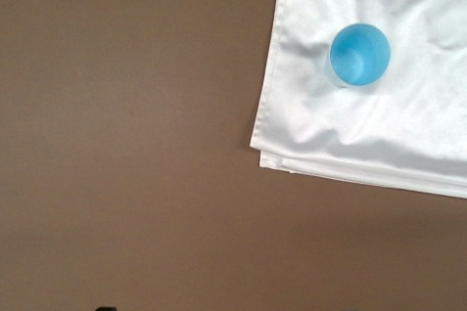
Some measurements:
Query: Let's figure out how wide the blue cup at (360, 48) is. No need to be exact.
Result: To fit around the blue cup at (360, 48), the fingers should spread 81 mm.
